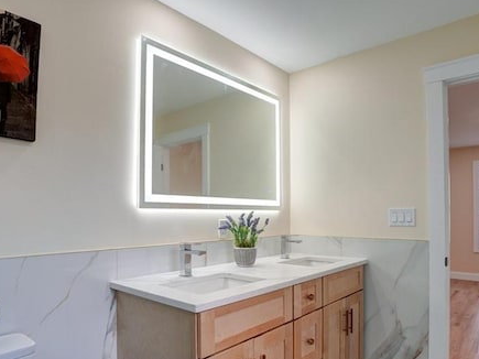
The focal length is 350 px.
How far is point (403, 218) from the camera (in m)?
2.242
